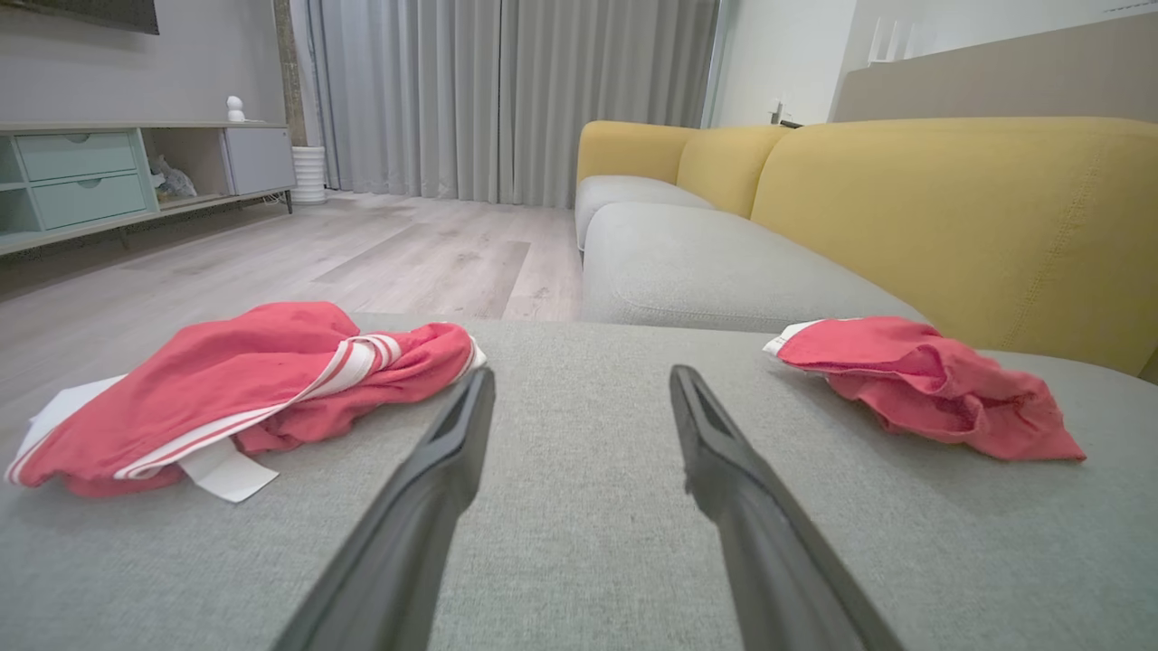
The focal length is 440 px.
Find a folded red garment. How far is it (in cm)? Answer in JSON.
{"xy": [923, 384], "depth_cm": 25.6}
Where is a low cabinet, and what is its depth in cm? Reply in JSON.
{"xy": [91, 182], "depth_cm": 145.9}
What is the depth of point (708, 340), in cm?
45.0
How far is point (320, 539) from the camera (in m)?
0.206
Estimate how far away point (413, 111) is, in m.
3.448
